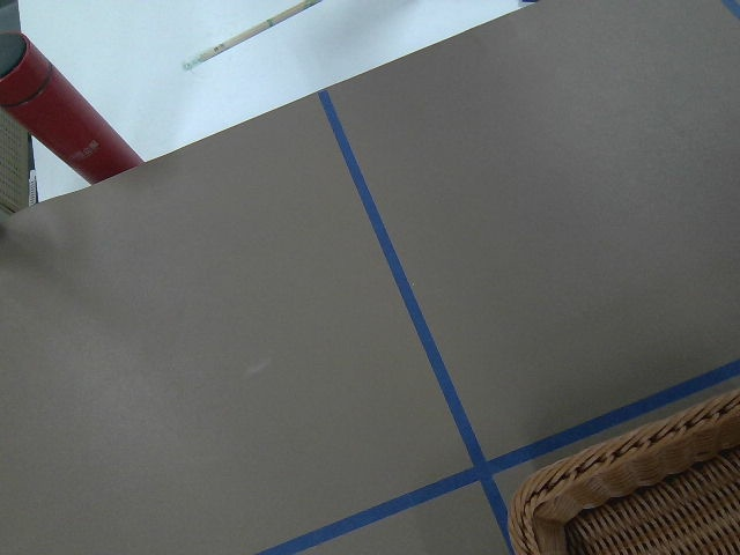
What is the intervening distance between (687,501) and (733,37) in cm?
42.6

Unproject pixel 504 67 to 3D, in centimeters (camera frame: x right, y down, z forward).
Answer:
(13.4, -21.2, 53.5)

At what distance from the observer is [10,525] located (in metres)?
0.45

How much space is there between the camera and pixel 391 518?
15.71 inches

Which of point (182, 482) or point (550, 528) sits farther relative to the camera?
point (182, 482)

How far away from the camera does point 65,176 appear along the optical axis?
668 millimetres

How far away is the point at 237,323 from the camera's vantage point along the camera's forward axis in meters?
0.48

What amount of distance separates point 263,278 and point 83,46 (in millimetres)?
573

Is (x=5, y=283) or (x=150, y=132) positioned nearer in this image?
(x=5, y=283)

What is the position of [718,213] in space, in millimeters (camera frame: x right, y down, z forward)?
(289, -55, 444)

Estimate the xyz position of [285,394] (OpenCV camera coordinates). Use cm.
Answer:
(-7.1, 9.6, 44.8)

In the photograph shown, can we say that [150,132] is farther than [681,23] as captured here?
Yes

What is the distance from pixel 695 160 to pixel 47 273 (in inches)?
24.25

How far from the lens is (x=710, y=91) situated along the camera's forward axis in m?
0.49

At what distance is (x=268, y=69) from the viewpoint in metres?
0.72

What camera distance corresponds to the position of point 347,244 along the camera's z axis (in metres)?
0.49

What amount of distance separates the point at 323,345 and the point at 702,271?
12.36 inches

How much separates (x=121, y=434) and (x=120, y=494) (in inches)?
1.92

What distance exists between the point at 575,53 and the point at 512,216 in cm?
19.1

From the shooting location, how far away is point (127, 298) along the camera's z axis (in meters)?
0.51

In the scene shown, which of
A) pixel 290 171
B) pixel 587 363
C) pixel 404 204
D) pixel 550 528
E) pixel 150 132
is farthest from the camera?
pixel 150 132

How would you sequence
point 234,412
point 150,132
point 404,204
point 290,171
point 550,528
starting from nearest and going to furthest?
point 550,528
point 234,412
point 404,204
point 290,171
point 150,132

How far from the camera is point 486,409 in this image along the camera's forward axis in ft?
1.37
